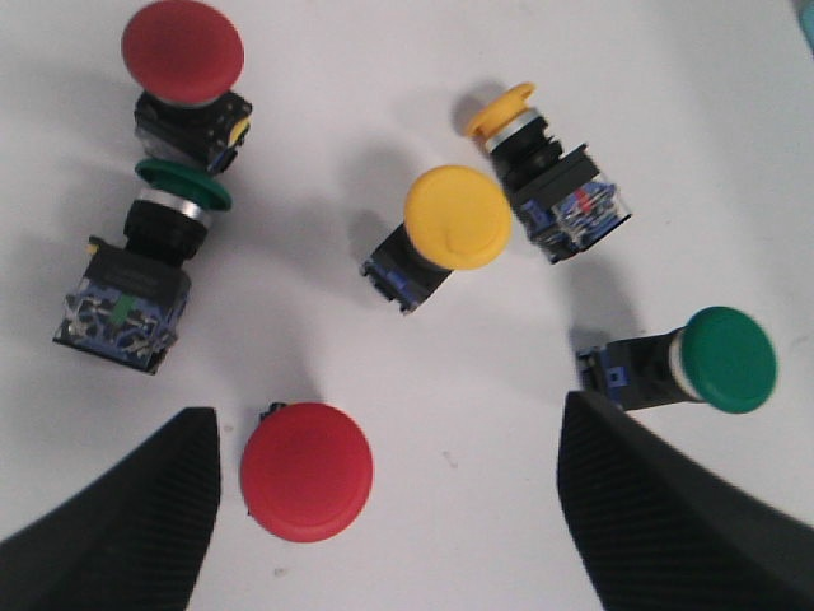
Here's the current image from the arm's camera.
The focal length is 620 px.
> When shrinking the frame from the left edge only, which survives the crop longest, the green button at pixel (728, 355) or the red button at pixel (307, 467)?
the green button
> If I want a cropped picture showing the yellow button at pixel (455, 210) without the green button at pixel (728, 355), should I cut from the right or left side?
right
> In 'from the camera, the yellow button at pixel (455, 210) is on the ___ of the red button at pixel (307, 467)', which option is incorrect, left or right?
left
